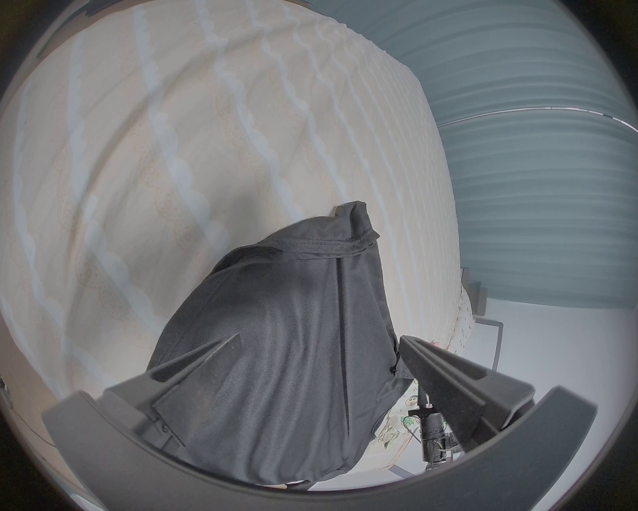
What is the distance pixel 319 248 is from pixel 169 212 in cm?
13.4

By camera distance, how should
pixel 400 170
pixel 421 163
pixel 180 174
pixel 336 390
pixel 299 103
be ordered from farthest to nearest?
pixel 421 163 → pixel 400 170 → pixel 336 390 → pixel 299 103 → pixel 180 174

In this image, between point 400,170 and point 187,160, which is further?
point 400,170

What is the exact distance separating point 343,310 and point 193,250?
0.560 ft

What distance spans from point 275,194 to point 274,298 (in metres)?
0.095

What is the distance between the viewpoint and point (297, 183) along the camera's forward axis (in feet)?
0.543

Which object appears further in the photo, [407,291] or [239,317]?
[407,291]

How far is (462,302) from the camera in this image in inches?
43.25

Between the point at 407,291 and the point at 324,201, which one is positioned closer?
the point at 324,201

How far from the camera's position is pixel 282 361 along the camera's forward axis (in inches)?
6.15

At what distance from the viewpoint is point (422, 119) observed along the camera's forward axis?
0.494 m

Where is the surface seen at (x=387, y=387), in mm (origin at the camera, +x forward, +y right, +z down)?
(313, 157, 297)

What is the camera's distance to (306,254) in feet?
0.555

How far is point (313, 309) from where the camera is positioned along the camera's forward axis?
0.178 metres

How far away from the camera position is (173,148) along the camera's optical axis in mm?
91

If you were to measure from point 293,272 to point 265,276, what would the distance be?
2.9cm

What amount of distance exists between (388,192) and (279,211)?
217mm

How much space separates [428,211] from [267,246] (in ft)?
1.635

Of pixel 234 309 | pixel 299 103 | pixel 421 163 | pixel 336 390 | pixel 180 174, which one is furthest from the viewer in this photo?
pixel 421 163

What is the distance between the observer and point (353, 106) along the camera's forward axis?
0.219 meters

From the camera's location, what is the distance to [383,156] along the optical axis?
0.896 ft

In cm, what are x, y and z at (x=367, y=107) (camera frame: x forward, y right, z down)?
(24.6, 9.0, -26.6)

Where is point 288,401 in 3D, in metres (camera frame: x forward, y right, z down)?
(0.160, -0.033, 0.169)
